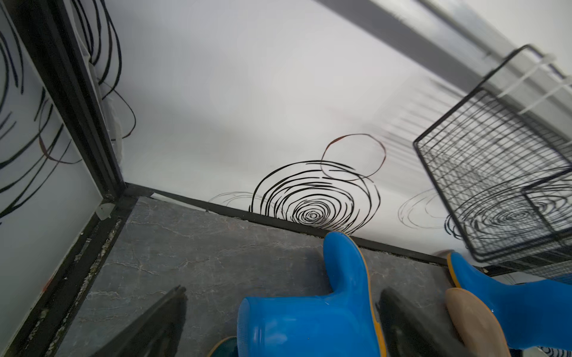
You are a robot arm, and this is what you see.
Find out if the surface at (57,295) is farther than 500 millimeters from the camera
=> no
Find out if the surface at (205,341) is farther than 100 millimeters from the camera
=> yes
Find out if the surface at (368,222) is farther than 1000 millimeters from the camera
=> no
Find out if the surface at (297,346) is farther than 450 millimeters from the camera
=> no
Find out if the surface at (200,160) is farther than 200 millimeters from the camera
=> yes
